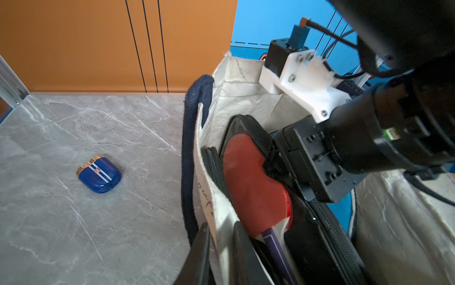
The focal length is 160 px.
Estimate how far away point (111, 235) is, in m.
0.274
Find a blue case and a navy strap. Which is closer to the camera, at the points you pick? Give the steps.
Blue case: pixel (98, 173), depth ≈ 30.3 cm
Navy strap: pixel (199, 91), depth ≈ 14.3 cm
Depths: 14.3 < 30.3
Closer to the camera: navy strap
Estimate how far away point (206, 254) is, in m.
0.069
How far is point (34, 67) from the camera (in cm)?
43.0
